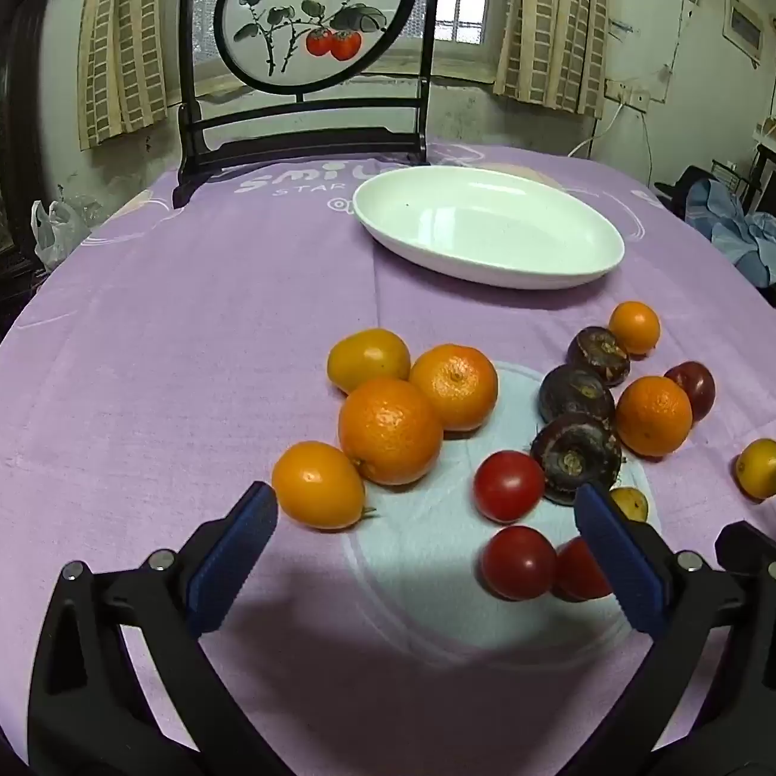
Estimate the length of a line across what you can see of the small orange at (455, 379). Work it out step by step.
Physical size ≈ 4.2 cm
Endpoints: (433, 348), (485, 420)
Size in pixels = √((485 - 433)² + (420 - 348)²) = 89 px
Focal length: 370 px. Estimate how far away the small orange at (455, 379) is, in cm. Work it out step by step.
Distance from the camera = focal length · physical size / size in pixels = 370 · 4.2 / 89 = 17.5 cm
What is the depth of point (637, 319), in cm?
21.8
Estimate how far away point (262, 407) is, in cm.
18.0
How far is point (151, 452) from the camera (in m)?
0.151
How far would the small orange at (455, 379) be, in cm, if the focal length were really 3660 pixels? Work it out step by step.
Distance from the camera = focal length · physical size / size in pixels = 3660 · 4.2 / 89 = 172.7 cm
